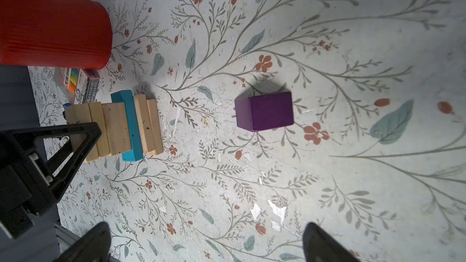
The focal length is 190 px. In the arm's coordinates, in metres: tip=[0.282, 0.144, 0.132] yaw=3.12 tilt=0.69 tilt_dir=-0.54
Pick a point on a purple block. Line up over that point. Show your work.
Purple block: at (265, 112)
Going straight down, the gripper lands at: (276, 160)
Error right in the picture ≈ -0.005 m
Error up in the picture ≈ 0.047 m
Picture right, in the arm's axes = (cos(yaw), sin(yaw)) = (cos(3.12), sin(3.12)) = (-1.000, 0.022)
Picture up, in the arm's axes = (-sin(yaw), cos(yaw)) = (-0.022, -1.000)
Move = error right × picture right + error up × picture up = -0.005 × (-1.000, 0.022) + 0.047 × (-0.022, -1.000) = (0.004, -0.047) m
Target = tip + move = (0.282, 0.144) + (0.004, -0.047) = (0.286, 0.097) m
Distance to move = √(0.004² + (-0.047)²) = 0.047 m
Lined up already (within 0.02 m)? 0.047 ≥ 0.02, so no
